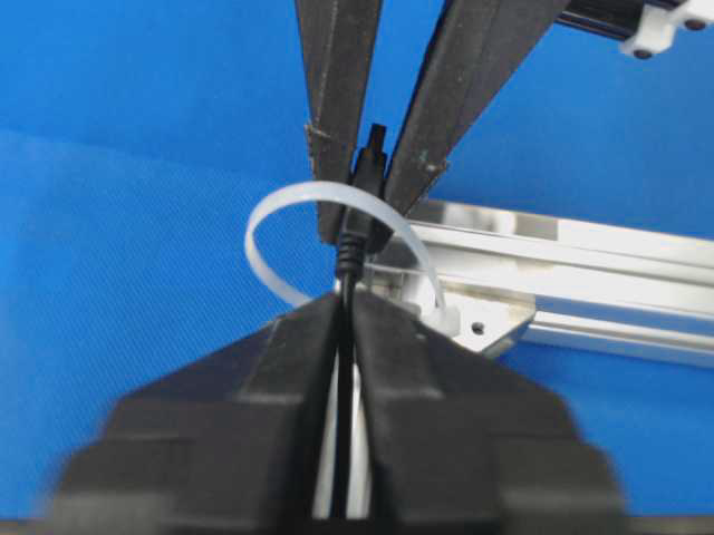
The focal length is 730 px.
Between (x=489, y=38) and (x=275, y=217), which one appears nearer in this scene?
(x=489, y=38)

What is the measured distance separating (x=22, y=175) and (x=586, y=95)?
0.210 meters

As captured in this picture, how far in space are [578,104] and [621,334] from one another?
0.364ft

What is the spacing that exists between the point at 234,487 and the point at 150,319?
0.483 feet

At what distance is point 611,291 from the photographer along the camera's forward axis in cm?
20.1

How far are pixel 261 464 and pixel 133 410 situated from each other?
18 millimetres

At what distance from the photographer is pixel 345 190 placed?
14.2 centimetres

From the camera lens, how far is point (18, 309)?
0.712 feet

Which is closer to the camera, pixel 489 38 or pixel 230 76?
pixel 489 38

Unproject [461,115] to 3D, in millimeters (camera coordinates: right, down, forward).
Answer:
(21, -32, 141)

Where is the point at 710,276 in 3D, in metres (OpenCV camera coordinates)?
(0.101, 0.000, 0.205)

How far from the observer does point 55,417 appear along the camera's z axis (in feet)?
0.655

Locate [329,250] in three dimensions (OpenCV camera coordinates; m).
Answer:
(-0.007, -0.009, 0.237)

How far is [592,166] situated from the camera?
0.869 ft

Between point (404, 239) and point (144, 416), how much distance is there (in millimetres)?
75

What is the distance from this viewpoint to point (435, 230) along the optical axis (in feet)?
0.679

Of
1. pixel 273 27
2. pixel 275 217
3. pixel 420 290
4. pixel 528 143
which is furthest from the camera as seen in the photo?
pixel 273 27

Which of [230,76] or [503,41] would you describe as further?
[230,76]

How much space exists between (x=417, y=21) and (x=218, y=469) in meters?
0.261

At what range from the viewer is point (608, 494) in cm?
7.8

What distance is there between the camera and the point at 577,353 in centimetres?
22.2

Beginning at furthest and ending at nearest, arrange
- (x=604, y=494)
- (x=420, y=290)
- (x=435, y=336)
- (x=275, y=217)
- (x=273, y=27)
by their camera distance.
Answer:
(x=273, y=27) > (x=275, y=217) > (x=420, y=290) > (x=435, y=336) > (x=604, y=494)

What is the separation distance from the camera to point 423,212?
209 millimetres
